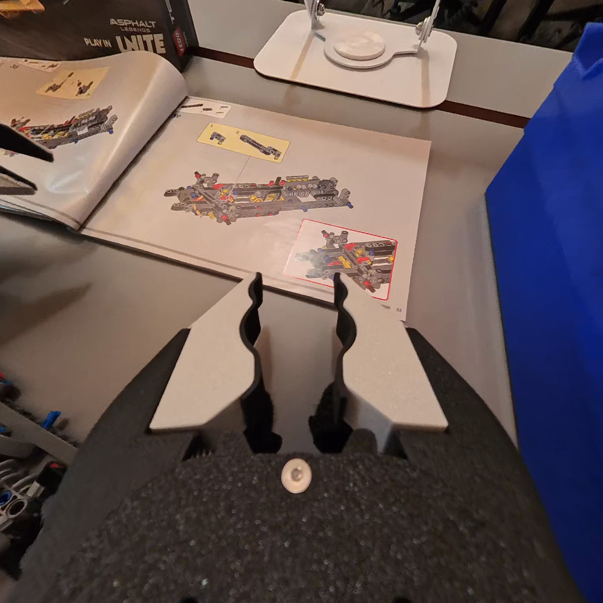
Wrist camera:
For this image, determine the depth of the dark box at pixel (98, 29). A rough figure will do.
27 centimeters
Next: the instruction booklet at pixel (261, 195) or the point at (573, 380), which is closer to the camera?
The point at (573, 380)
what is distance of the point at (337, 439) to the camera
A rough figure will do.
15 centimeters
